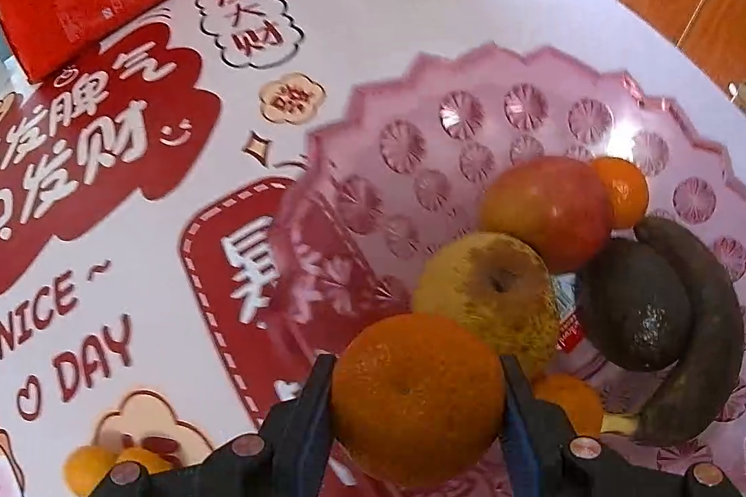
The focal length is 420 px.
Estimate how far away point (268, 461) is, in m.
0.07
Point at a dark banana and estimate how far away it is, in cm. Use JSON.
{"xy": [698, 343], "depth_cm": 16.8}
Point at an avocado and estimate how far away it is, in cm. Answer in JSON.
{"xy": [636, 307], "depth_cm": 18.2}
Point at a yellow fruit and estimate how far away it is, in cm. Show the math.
Position in the image: (485, 292)
Edges: (431, 256), (558, 326)
Span in the image = √((558 − 431)² + (326 − 256)²) = 145 px
Real span ≈ 6.1 cm
Depth = focal length × real span ÷ span in the image = 420 × 6.1 ÷ 145 = 17.7 cm
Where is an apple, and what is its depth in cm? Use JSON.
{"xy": [547, 212], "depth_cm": 19.0}
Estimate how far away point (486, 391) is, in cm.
9.4
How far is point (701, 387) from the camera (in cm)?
15.8
